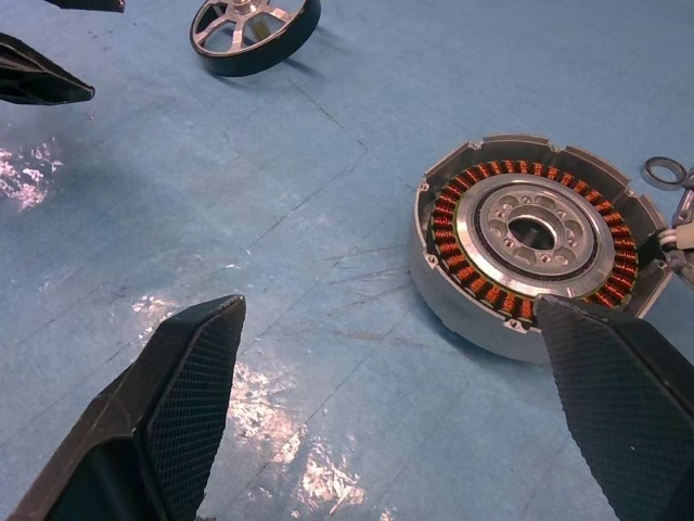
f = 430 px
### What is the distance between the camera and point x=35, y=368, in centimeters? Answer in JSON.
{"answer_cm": 17}

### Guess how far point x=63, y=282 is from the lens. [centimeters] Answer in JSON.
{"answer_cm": 19}

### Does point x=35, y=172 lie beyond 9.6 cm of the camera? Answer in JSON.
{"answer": true}

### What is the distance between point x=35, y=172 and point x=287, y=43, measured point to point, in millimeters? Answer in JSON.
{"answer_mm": 163}

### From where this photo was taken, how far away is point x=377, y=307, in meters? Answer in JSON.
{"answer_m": 0.19}

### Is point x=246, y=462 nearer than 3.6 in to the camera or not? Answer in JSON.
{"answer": false}

